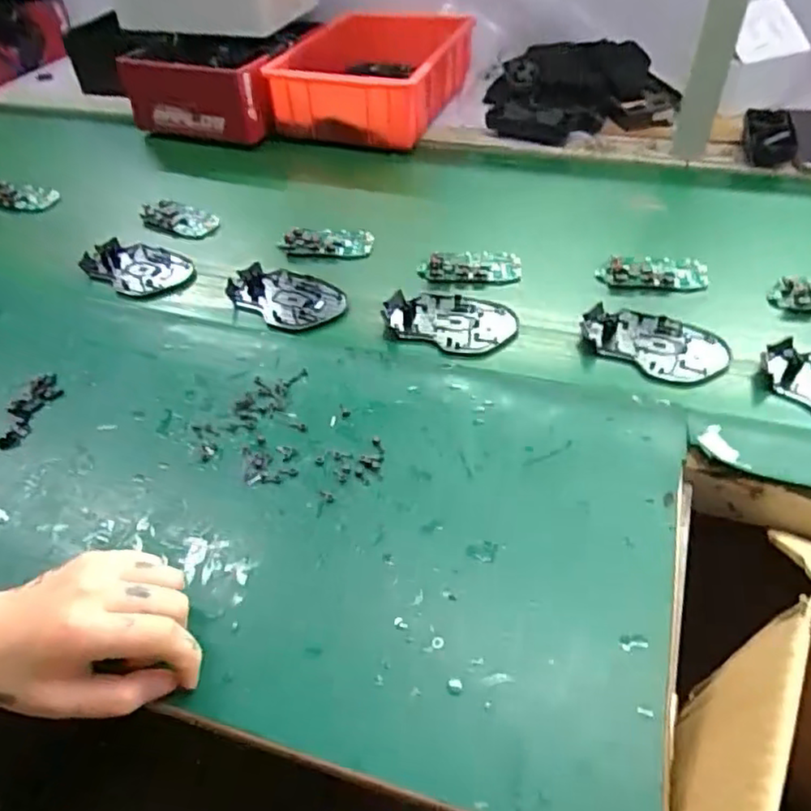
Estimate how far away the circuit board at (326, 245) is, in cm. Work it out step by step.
Opposite edges: (279, 242), (373, 246)
Actual size: about 9.8 cm
Size in pixels = sqrt((373 - 279)^2 + (246 - 242)^2) = 94 px
Focal length: about 630 px
Depth = focal length * actual size / size in pixels = 630 * 9.8 / 94 = 65.7 cm
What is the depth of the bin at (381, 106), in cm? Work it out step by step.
Opposite edges: (262, 71), (465, 80)
Actual size: about 27.6 cm
Size in pixels = sqrt((465 - 262)^2 + (80 - 71)^2) = 203 px
Depth = focal length * actual size / size in pixels = 630 * 27.6 / 203 = 85.7 cm
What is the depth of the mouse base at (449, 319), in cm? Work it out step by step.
Opposite edges: (382, 307), (516, 336)
Actual size: about 12.3 cm
Size in pixels = sqrt((516 - 382)^2 + (336 - 307)^2) = 137 px
Depth = focal length * actual size / size in pixels = 630 * 12.3 / 137 = 56.6 cm
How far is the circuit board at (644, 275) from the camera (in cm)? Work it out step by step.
Opposite edges: (594, 272), (708, 277)
Actual size: about 10.7 cm
Size in pixels = sqrt((708 - 594)^2 + (277 - 272)^2) = 114 px
Depth = focal length * actual size / size in pixels = 630 * 10.7 / 114 = 59.1 cm
